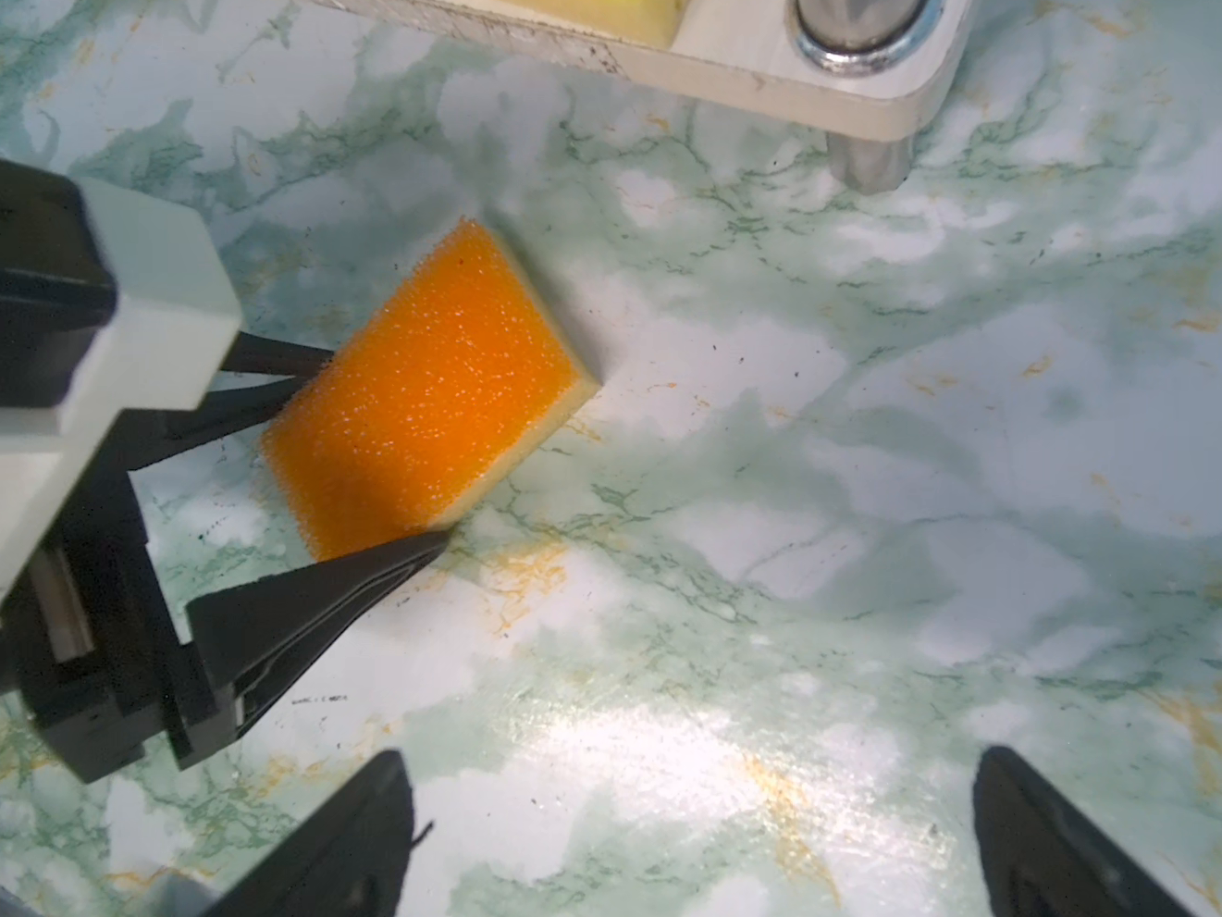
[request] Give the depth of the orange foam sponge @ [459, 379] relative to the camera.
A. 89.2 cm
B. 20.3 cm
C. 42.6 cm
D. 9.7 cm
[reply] B
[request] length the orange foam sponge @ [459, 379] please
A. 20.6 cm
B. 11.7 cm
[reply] B
